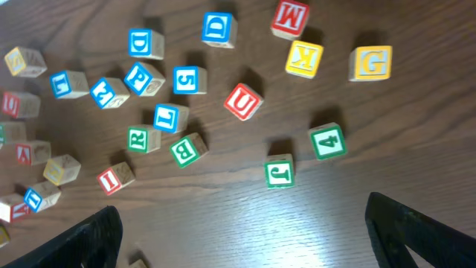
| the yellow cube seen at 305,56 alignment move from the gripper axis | Right: 6.8 cm, up: 4.1 cm |
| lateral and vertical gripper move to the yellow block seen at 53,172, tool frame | Left: 26.1 cm, down: 12.2 cm |
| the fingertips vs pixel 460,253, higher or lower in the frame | Higher |
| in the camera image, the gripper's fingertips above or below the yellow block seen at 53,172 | Below |
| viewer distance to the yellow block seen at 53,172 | 34.2 cm |
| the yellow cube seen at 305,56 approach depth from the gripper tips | 17.7 cm |
